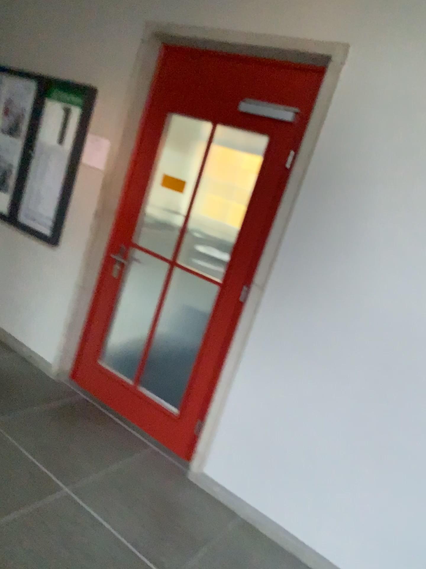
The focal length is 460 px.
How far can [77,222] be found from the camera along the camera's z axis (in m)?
3.27

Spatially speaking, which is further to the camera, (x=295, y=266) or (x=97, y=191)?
(x=97, y=191)

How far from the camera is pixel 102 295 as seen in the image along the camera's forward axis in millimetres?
3199

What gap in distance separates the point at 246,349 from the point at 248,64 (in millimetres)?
1604

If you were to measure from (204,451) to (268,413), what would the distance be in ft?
1.60

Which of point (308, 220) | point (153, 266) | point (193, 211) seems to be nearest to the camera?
point (308, 220)

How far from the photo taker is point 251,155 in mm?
2635

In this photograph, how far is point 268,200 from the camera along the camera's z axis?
101 inches

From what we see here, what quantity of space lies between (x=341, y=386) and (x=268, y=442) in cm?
52

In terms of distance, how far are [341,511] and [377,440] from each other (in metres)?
0.41

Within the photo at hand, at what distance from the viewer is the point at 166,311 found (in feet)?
9.65

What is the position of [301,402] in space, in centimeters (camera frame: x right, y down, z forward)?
(46, 64, 239)

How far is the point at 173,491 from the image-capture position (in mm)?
2525

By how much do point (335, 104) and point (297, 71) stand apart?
0.34 metres

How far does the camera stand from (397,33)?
2.15m

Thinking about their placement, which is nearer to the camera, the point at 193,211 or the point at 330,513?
the point at 330,513

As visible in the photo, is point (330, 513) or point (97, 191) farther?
point (97, 191)

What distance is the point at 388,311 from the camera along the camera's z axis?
2166 millimetres

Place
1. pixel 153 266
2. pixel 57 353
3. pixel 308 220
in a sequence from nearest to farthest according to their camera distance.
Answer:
pixel 308 220 → pixel 153 266 → pixel 57 353

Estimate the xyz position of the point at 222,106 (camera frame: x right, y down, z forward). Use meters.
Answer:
(0.06, -1.01, 2.74)

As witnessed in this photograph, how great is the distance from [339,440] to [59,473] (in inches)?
55.9

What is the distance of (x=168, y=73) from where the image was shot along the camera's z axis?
2.95m

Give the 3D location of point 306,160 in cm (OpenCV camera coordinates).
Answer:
(48, -60, 237)
